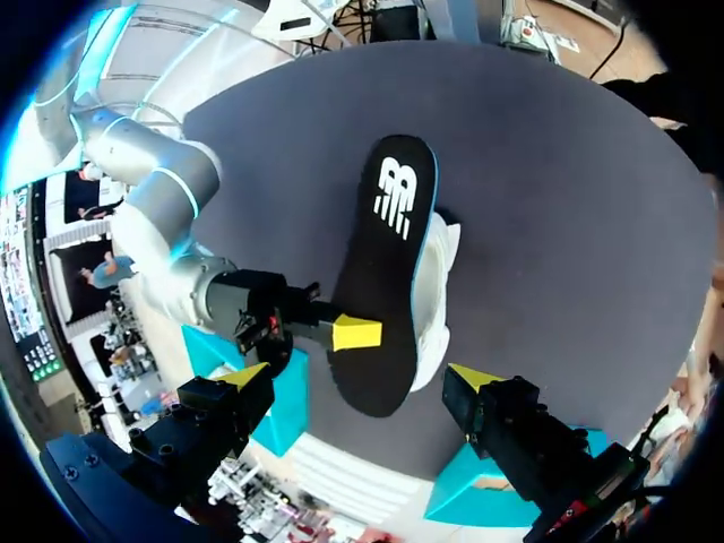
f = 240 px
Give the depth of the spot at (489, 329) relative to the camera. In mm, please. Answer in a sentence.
The spot at (489, 329) lies at roughly 335 mm from the camera.
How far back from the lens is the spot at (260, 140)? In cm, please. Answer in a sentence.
The spot at (260, 140) sits 42.5 cm from the camera.
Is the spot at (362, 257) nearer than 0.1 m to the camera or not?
No
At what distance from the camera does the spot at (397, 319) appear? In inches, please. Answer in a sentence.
The spot at (397, 319) is at a depth of 7.4 in.
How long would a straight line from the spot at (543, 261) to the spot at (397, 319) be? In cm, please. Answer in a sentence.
The distance of the spot at (543, 261) from the spot at (397, 319) is about 26.0 cm.
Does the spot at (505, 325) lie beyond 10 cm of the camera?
Yes
